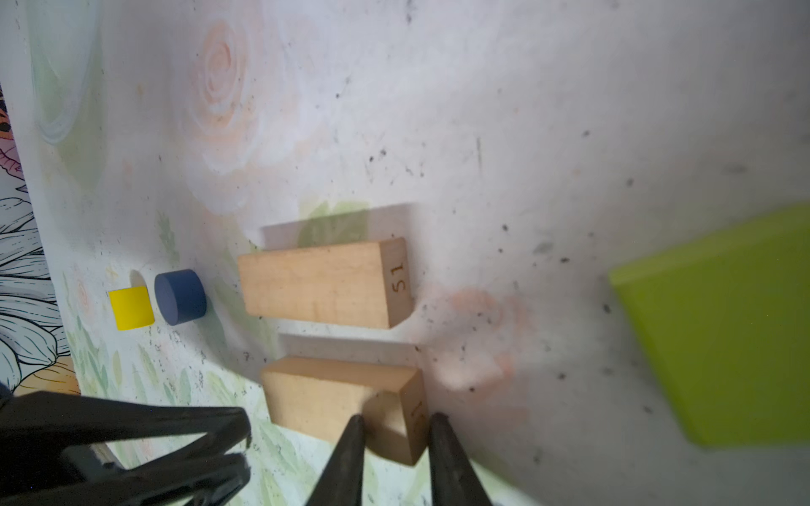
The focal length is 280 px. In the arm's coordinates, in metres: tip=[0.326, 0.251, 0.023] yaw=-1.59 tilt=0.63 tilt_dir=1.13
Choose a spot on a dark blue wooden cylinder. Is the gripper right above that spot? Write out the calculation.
Dark blue wooden cylinder: at (179, 297)
Spot straight below the gripper: (393, 431)
Offset right in the picture ≈ -0.141 m
Offset up in the picture ≈ 0.019 m
Picture right, in the arm's axes = (cos(yaw), sin(yaw)) = (cos(-1.59), sin(-1.59)) = (-0.019, -1.000)
Picture up, in the arm's axes = (-sin(yaw), cos(yaw)) = (1.000, -0.019)
Move = offset right × picture right + offset up × picture up = -0.141 × (-0.019, -1.000) + 0.019 × (1.000, -0.019) = (0.022, 0.141) m
New position = tip + move = (0.326, 0.251) + (0.022, 0.141) = (0.348, 0.392) m
Length of the move = √(0.022² + 0.141²) = 0.143 m
Lined up (within 0.02 m)? 0.143 ≥ 0.02, so no
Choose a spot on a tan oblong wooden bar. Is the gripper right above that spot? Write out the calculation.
Tan oblong wooden bar: at (315, 285)
Spot straight below the gripper: (393, 431)
Offset right in the picture ≈ -0.028 m
Offset up in the picture ≈ 0.043 m
Picture right, in the arm's axes = (cos(yaw), sin(yaw)) = (cos(-1.59), sin(-1.59)) = (-0.019, -1.000)
Picture up, in the arm's axes = (-sin(yaw), cos(yaw)) = (1.000, -0.019)
Move = offset right × picture right + offset up × picture up = -0.028 × (-0.019, -1.000) + 0.043 × (1.000, -0.019) = (0.044, 0.027) m
New position = tip + move = (0.326, 0.251) + (0.044, 0.027) = (0.370, 0.278) m
Length of the move = √(0.044² + 0.027²) = 0.052 m
Lined up (within 0.02 m)? 0.052 ≥ 0.02, so no
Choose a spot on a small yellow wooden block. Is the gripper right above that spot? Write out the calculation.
Small yellow wooden block: at (131, 309)
Spot straight below the gripper: (393, 431)
Offset right in the picture ≈ -0.238 m
Offset up in the picture ≈ -0.008 m (as if seen from straight overhead; perspective puts the point's pixel above the landing spot)
Picture right, in the arm's axes = (cos(yaw), sin(yaw)) = (cos(-1.59), sin(-1.59)) = (-0.019, -1.000)
Picture up, in the arm's axes = (-sin(yaw), cos(yaw)) = (1.000, -0.019)
Move = offset right × picture right + offset up × picture up = -0.238 × (-0.019, -1.000) + (-0.008) × (1.000, -0.019) = (-0.003, 0.238) m
New position = tip + move = (0.326, 0.251) + (-0.003, 0.238) = (0.323, 0.489) m
Length of the move = √((-0.003)² + 0.238²) = 0.238 m
Lined up (within 0.02 m)? 0.238 ≥ 0.02, so no
